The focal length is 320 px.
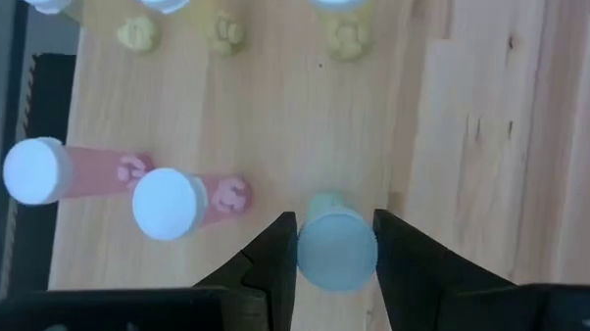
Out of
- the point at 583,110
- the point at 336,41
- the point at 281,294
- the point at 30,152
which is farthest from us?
the point at 583,110

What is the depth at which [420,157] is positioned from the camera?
0.963 feet

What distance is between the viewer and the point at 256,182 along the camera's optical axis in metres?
0.172

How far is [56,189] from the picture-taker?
126mm

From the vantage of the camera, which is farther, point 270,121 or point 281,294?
point 270,121

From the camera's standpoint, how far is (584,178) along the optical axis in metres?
0.264

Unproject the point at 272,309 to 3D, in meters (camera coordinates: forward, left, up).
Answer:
(0.067, 0.005, -0.031)

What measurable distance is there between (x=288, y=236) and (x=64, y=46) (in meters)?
1.740

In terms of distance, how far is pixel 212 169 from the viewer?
177mm

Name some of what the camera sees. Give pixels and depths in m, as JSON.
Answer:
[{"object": "greenish bottle", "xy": [331, 244], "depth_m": 0.092}]

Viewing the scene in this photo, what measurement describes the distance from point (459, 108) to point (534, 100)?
0.063m

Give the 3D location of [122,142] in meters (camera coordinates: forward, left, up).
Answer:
(0.190, 0.102, 0.014)

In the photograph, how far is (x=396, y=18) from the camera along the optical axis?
15.9 centimetres

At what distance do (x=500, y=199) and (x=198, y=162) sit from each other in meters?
0.259

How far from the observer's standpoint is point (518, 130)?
276 mm

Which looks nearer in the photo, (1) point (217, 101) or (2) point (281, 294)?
(2) point (281, 294)

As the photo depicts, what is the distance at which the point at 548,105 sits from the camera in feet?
0.893

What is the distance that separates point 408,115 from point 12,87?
72.06 inches
